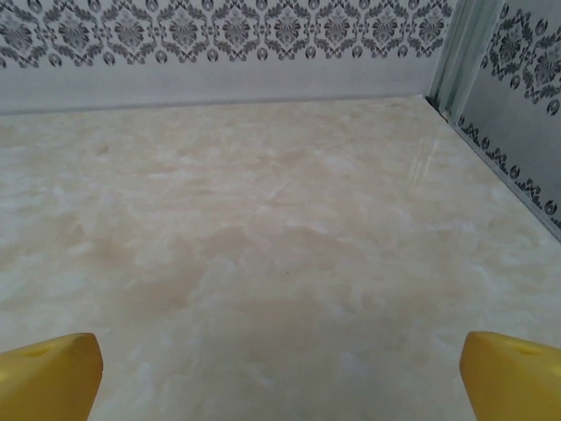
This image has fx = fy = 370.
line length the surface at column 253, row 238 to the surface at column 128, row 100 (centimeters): 29.4
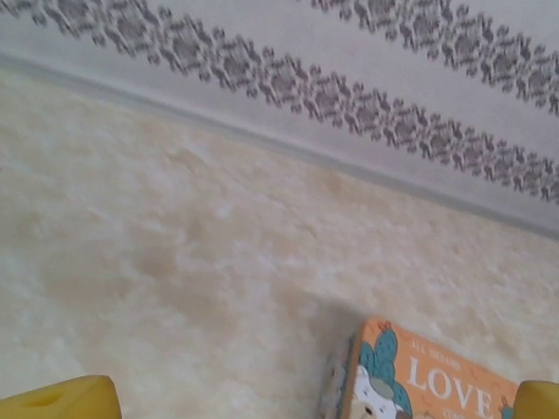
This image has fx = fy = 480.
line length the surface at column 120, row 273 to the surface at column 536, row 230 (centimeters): 68.9
